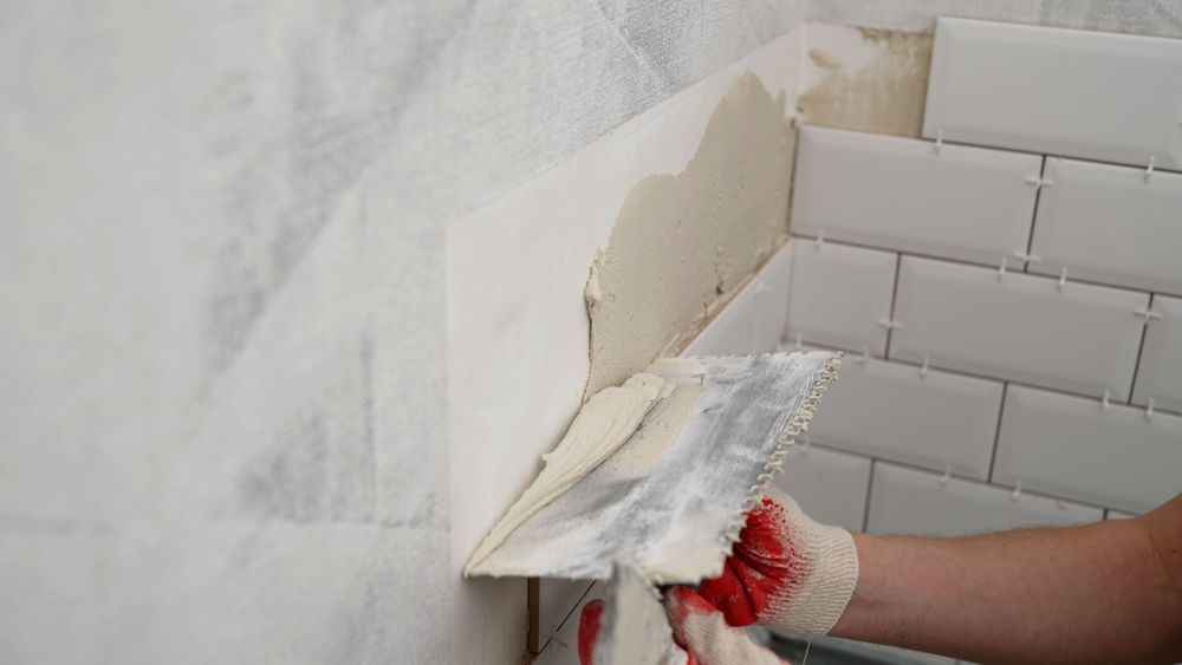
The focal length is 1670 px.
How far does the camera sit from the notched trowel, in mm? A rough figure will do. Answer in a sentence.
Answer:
That's 1006 millimetres.
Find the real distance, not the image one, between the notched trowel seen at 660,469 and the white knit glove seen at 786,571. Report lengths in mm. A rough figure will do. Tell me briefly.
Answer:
Around 146 millimetres.
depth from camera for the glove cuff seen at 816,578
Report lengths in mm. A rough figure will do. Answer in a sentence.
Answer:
It's 1113 millimetres away.
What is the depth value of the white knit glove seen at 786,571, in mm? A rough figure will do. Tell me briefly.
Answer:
1096 millimetres.
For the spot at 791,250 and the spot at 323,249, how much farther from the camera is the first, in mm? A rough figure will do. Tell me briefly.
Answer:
Roughly 727 millimetres farther from the camera.
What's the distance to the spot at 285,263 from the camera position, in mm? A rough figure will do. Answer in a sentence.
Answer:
The camera is 795 millimetres from the spot at 285,263.
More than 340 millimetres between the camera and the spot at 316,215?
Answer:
Yep.
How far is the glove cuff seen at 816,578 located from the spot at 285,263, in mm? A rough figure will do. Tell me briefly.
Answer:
roughly 475 millimetres
